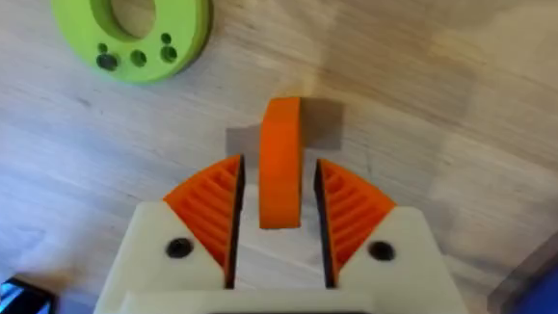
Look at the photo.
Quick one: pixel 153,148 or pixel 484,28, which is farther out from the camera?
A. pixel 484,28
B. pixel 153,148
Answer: B. pixel 153,148
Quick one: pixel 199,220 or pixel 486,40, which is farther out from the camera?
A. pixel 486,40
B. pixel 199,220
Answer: A. pixel 486,40
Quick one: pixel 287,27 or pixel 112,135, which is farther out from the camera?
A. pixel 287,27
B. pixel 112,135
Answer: B. pixel 112,135
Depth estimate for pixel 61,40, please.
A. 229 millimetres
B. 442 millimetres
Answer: A. 229 millimetres
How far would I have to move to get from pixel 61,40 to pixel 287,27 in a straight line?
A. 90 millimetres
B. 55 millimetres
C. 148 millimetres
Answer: C. 148 millimetres
